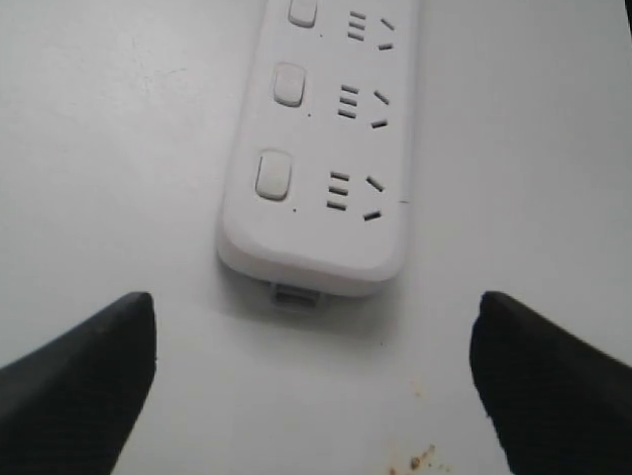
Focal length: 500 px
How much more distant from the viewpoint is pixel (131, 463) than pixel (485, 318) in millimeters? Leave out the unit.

49

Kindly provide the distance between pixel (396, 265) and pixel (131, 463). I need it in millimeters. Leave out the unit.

109

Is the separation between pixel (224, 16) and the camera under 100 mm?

no

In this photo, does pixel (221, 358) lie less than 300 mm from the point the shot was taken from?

yes

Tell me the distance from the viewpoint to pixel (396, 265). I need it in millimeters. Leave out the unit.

181

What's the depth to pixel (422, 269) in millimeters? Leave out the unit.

218

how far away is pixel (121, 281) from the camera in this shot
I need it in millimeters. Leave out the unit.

184

